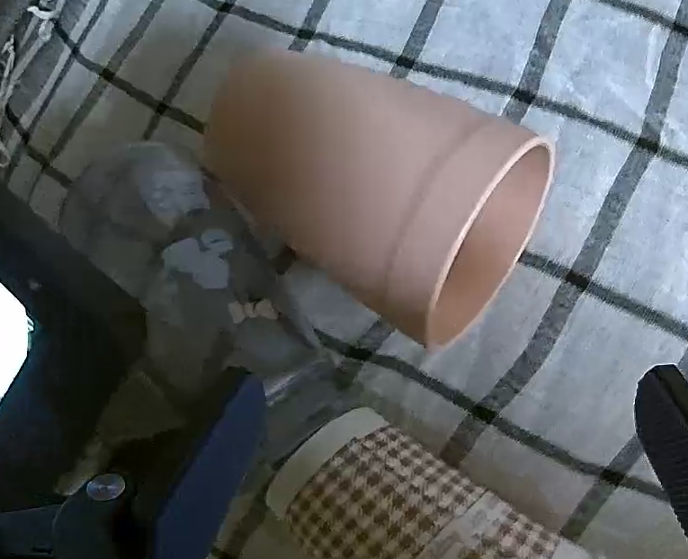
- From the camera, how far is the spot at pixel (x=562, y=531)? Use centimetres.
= 17.8
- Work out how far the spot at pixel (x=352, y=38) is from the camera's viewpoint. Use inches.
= 9.1
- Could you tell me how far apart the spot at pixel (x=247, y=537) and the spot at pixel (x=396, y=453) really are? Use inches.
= 4.0
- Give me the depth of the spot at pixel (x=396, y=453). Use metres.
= 0.165
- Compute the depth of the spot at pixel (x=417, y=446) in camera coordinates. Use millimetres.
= 175
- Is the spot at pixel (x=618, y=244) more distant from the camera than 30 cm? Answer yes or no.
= No
